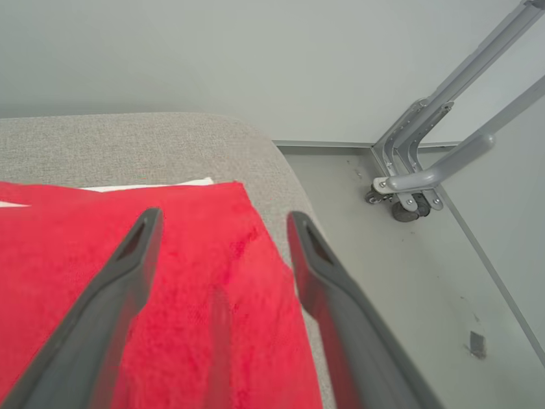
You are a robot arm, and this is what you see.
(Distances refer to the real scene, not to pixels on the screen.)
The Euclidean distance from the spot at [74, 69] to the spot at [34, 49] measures 0.061m.
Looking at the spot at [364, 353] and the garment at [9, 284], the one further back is the garment at [9, 284].
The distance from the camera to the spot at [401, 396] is 0.058m.
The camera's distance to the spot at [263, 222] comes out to 0.282m.
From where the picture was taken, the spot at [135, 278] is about 0.076m away.
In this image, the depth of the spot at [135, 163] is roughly 0.265m.
